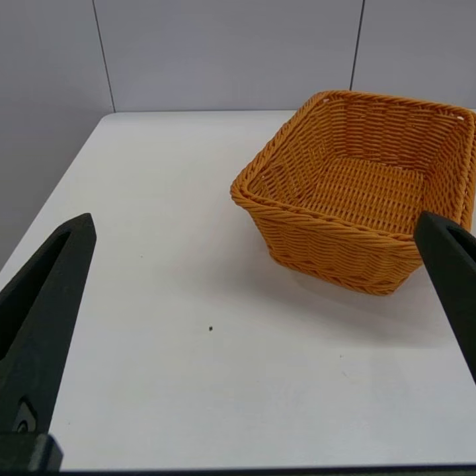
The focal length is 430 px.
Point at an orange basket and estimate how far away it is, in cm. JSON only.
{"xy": [369, 160], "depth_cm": 56.6}
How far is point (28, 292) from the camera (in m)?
0.09
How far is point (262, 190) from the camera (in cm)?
41.6
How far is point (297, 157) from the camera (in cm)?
48.5
